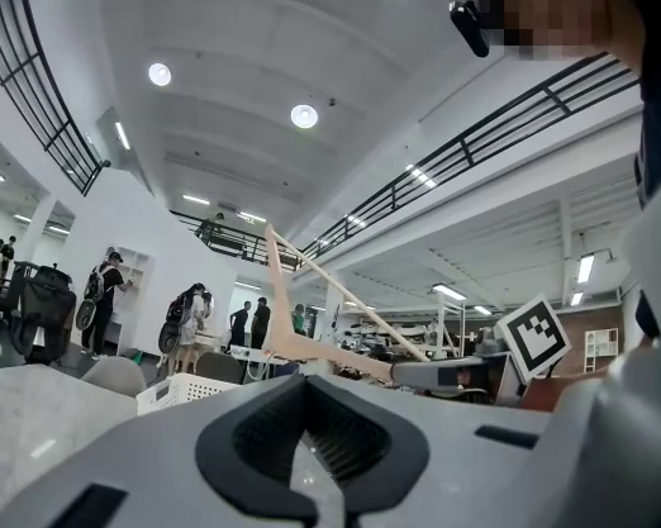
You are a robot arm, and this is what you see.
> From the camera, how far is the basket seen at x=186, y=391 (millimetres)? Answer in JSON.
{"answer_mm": 371}
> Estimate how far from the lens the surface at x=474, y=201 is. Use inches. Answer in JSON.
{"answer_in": 62.3}
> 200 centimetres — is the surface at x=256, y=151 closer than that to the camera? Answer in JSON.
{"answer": false}
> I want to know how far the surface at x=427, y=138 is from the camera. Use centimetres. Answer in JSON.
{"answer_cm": 329.5}
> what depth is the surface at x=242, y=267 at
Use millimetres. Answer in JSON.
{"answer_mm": 4707}
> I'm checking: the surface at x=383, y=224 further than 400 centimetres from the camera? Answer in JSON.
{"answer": false}
